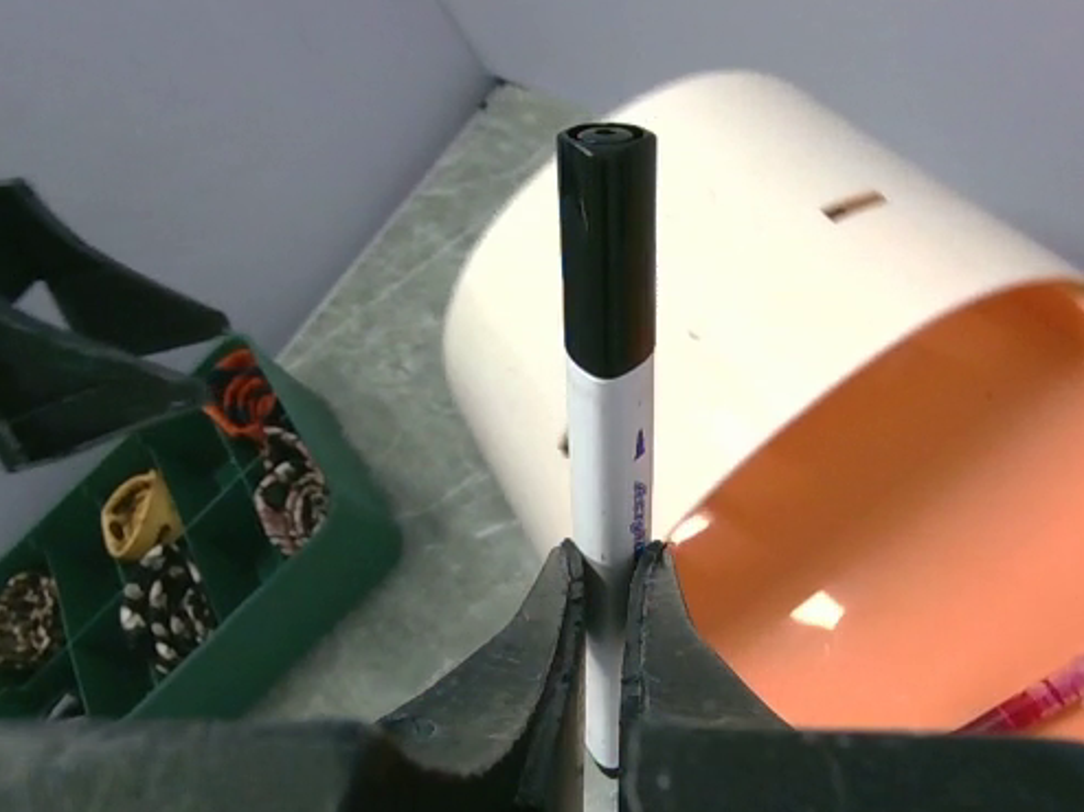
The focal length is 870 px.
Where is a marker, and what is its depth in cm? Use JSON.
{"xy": [606, 159], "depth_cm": 9.8}
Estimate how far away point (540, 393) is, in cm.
30.5
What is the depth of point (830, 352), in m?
0.247
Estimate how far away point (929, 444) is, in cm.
30.1
